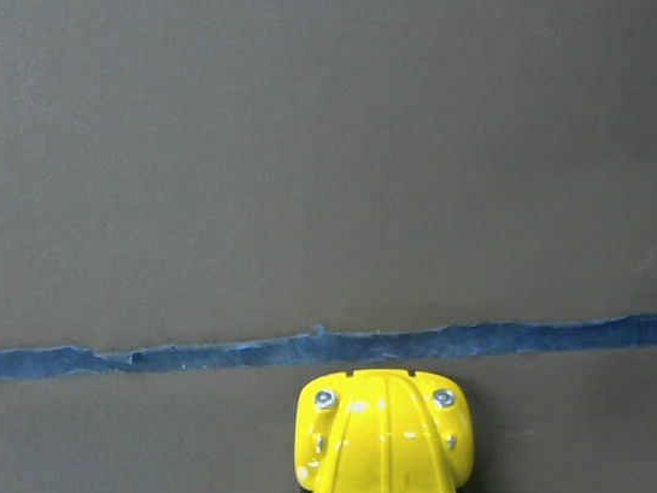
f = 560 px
> Find the distance between the spot at pixel (485, 201) and the camera.
A: 16.0 cm
B: 42.8 cm
C: 9.8 cm
D: 26.2 cm
A: 16.0 cm
> What's the distance to the spot at pixel (352, 113) from the camera position?
A: 61.5 cm
B: 25.0 cm
C: 15.9 cm
D: 39.2 cm
C: 15.9 cm
> Using depth, how far is the spot at pixel (333, 394) from the spot at pixel (634, 368)?
A: 14.2 cm
B: 9.0 cm
C: 35.3 cm
D: 22.4 cm
B: 9.0 cm
> If you measured straight from the spot at pixel (327, 380) to the spot at pixel (352, 113) with a ruler, what would you get?
A: 7.5 cm
B: 4.3 cm
C: 22.8 cm
D: 13.1 cm
A: 7.5 cm
> Measure how far the spot at pixel (485, 201) and the spot at pixel (187, 130) are from each other.
A: 15.1 cm
B: 8.8 cm
B: 8.8 cm
> The spot at pixel (327, 380) closer than 30 cm to the lens?
A: No
B: Yes
B: Yes
